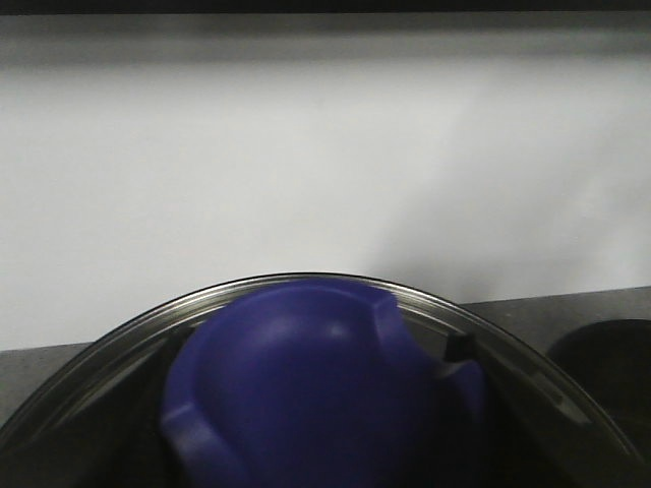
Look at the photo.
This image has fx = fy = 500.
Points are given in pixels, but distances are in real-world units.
As the crow flies, pixel x=566, y=432 to pixel x=340, y=67 is 327 mm.
The 3D distance between pixel x=436, y=359 and pixel x=294, y=302 comes to 33 mm.
The range from the camera to pixel x=340, y=67 is 367 mm.
